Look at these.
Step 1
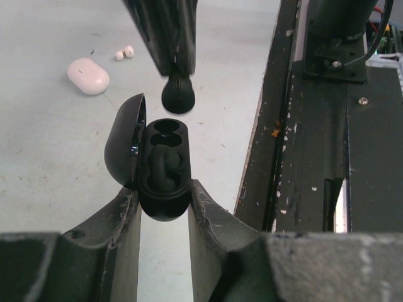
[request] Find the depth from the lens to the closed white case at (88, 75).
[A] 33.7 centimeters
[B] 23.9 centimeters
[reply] A
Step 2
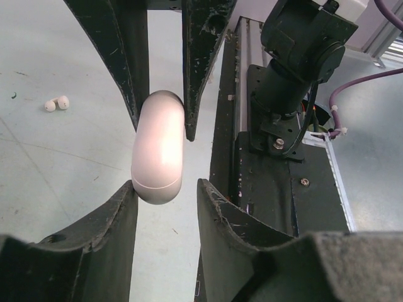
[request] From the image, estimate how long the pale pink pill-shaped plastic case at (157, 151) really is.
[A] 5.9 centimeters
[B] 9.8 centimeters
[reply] A
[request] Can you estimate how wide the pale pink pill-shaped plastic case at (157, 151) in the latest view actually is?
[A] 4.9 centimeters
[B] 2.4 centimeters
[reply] B
